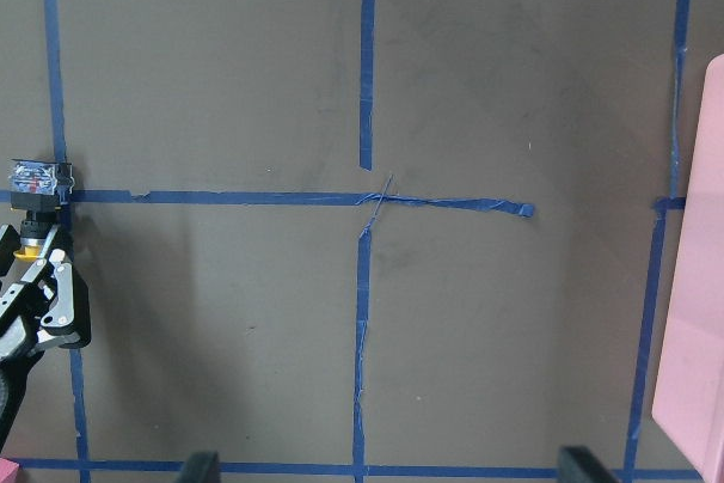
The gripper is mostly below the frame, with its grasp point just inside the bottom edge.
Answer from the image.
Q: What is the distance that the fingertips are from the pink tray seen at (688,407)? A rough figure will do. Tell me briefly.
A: 355 millimetres away.
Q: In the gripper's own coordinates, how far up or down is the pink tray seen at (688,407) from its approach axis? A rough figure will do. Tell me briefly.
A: Move the gripper 76 millimetres down.
